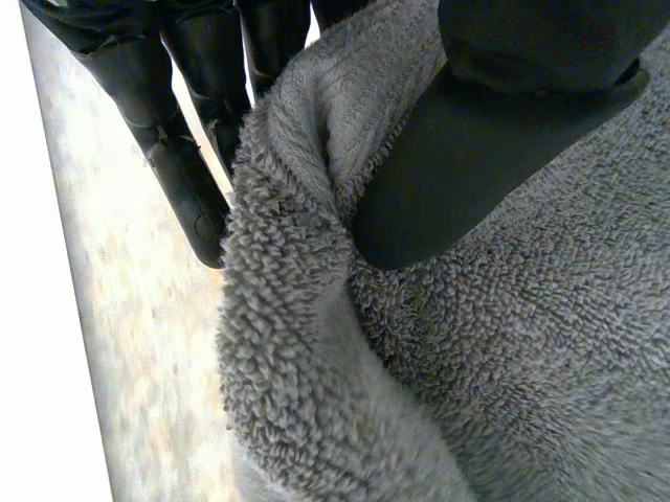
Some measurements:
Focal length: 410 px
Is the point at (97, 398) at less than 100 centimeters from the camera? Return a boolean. true
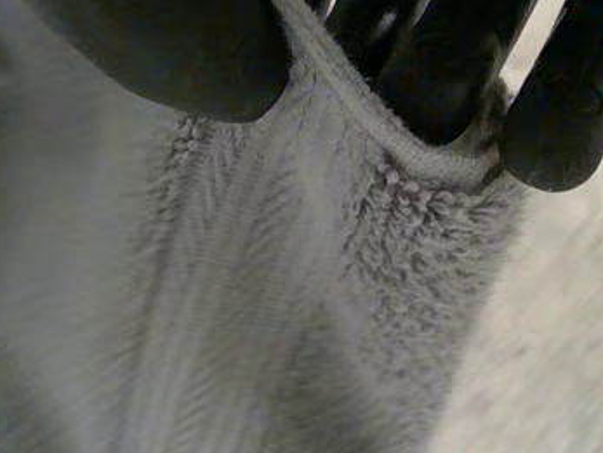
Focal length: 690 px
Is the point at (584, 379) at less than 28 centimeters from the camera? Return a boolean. false
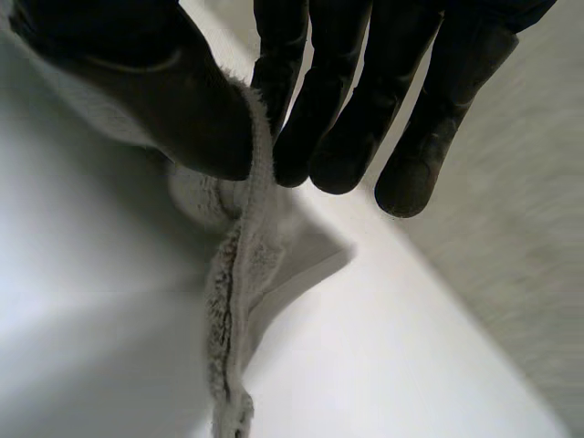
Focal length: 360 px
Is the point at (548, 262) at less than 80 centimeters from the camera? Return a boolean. true
